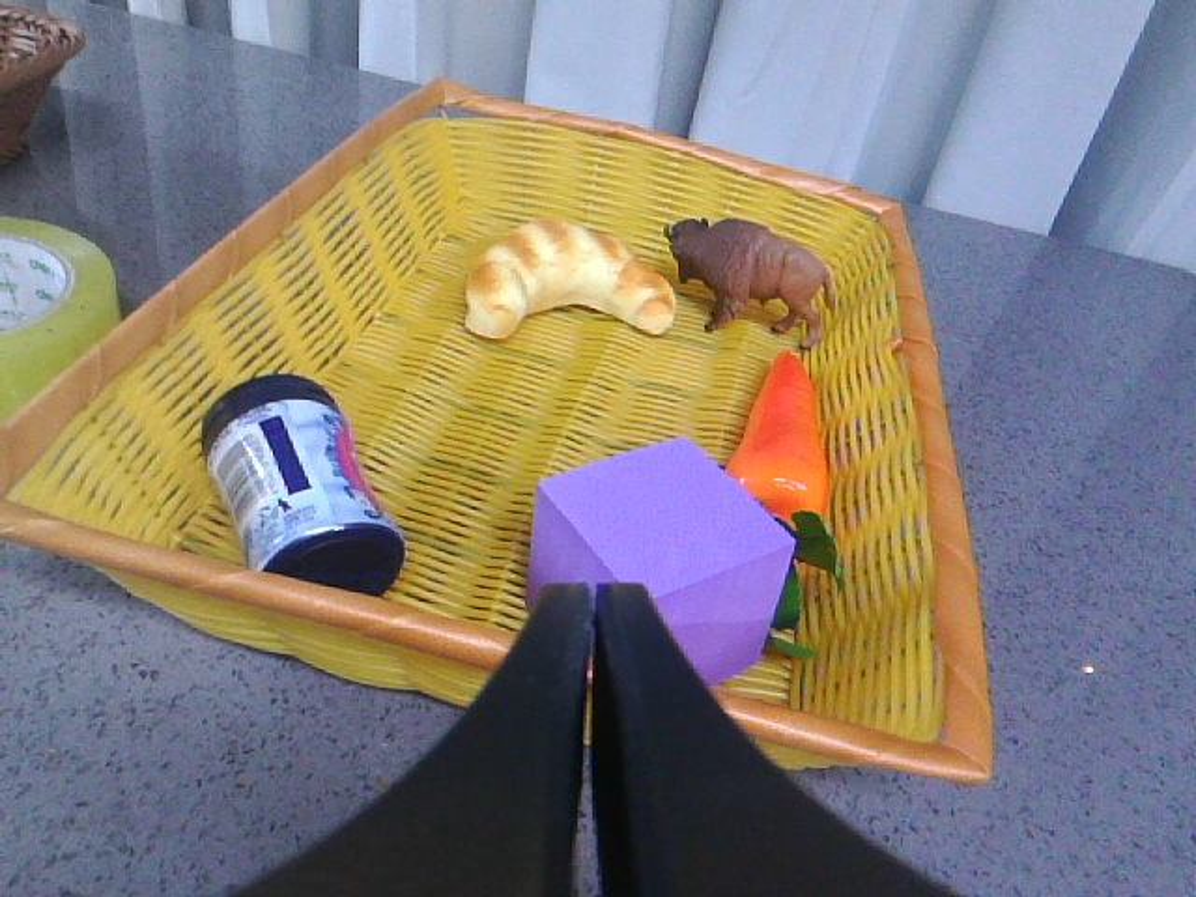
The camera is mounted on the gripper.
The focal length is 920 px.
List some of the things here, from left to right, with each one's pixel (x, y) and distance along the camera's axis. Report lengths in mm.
- green tape roll: [58, 292]; 390 mm
- yellow tray: [350, 279]; 431 mm
- croissant: [542, 266]; 458 mm
- purple cube: [664, 516]; 290 mm
- brown bison figurine: [740, 260]; 467 mm
- orange carrot: [780, 456]; 354 mm

